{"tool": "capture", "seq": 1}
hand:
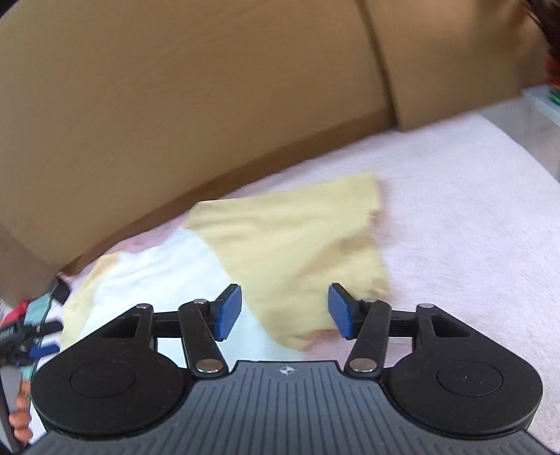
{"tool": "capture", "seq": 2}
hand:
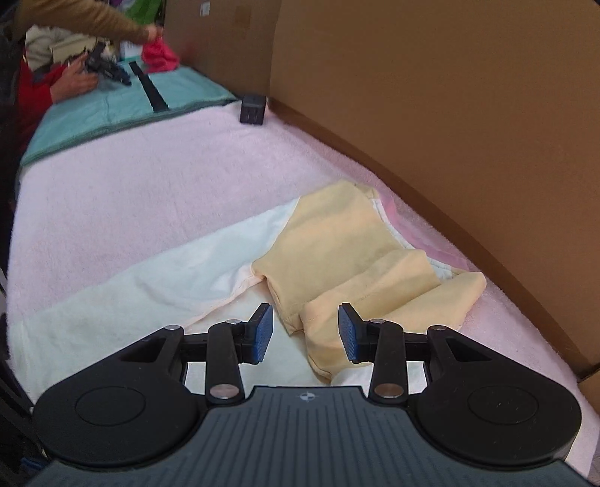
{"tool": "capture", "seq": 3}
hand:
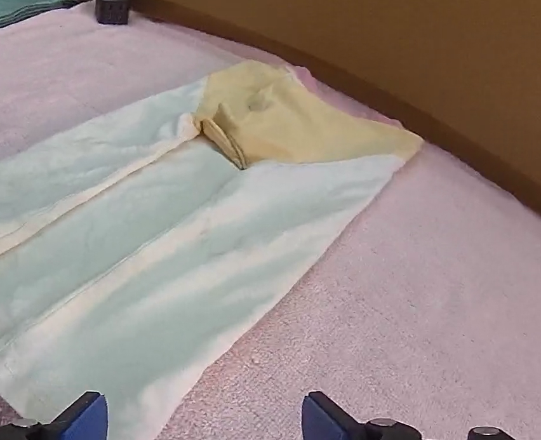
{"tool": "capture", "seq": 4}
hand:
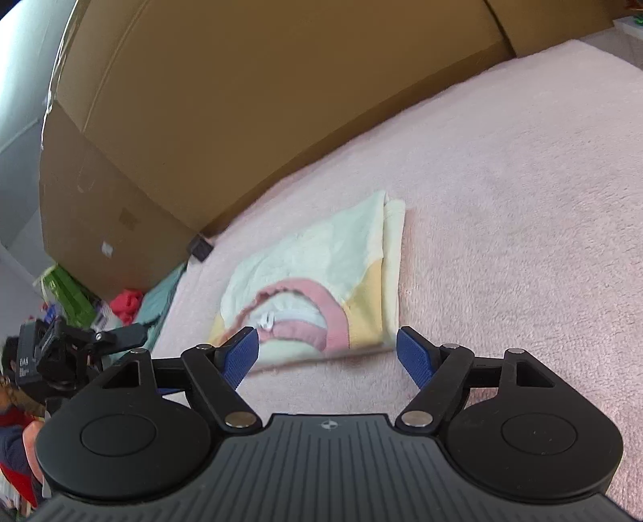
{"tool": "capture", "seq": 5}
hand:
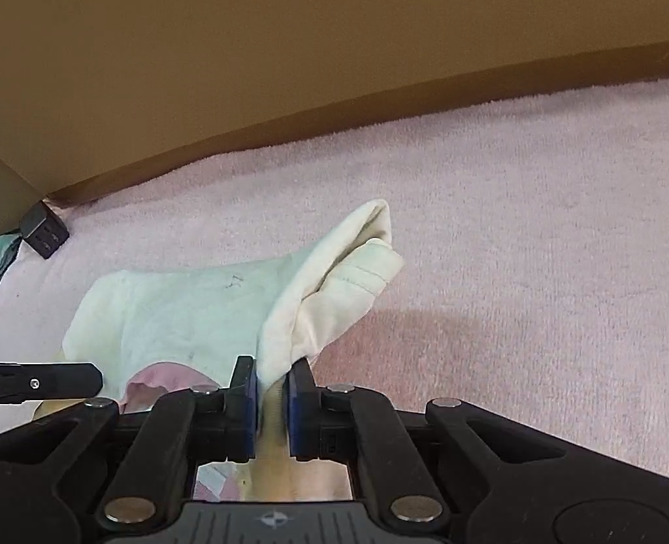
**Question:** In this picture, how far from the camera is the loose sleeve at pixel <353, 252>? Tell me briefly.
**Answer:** About 15.7 centimetres from the camera.

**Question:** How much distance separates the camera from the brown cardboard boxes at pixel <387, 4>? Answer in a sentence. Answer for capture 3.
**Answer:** It's roughly 43.3 centimetres from the lens.

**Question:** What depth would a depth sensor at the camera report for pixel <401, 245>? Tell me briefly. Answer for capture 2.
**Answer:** Depth: 26.6 centimetres.

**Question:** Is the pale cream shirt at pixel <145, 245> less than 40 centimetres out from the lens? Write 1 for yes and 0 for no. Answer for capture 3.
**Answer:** 1

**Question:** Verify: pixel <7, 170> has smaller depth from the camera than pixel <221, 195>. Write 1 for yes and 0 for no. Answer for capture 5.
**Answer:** 0

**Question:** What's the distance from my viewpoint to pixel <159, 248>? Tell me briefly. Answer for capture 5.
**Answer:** Around 36.6 centimetres.

